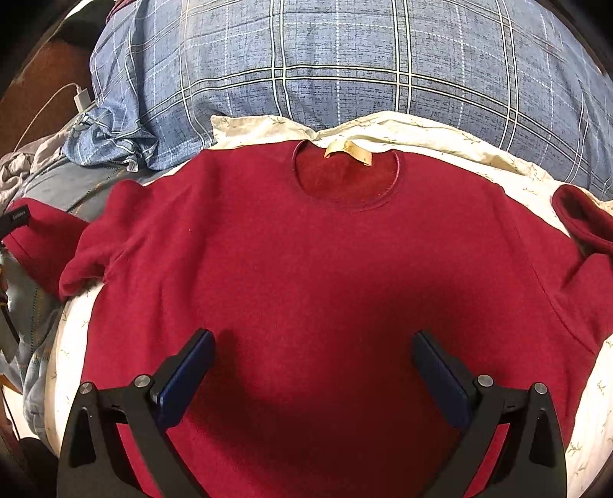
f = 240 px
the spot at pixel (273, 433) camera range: 87 millimeters
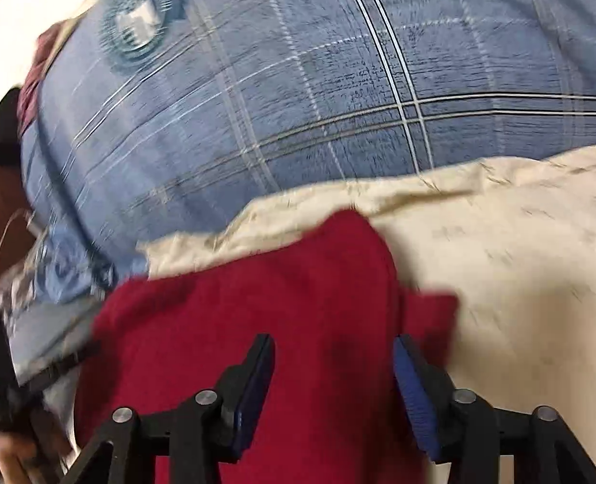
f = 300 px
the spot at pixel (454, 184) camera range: 219 millimeters
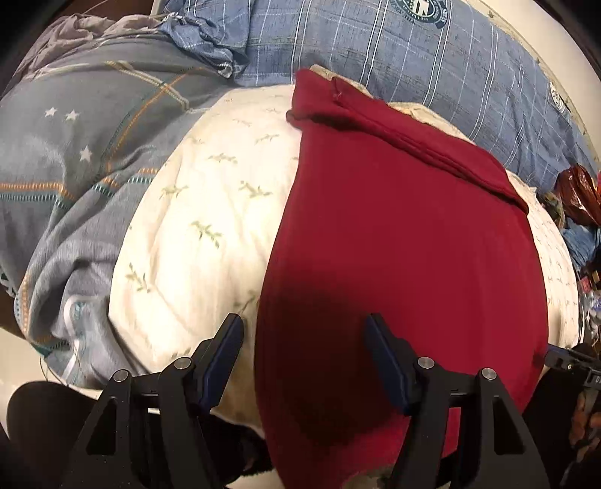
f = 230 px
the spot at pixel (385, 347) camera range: 87 millimeters
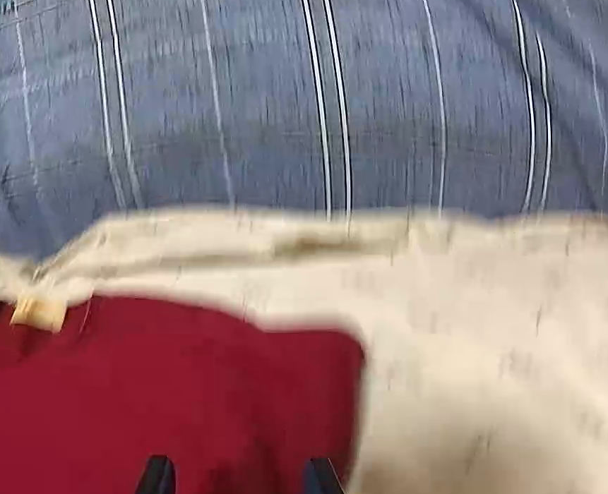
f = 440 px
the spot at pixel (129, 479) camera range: 150 millimeters
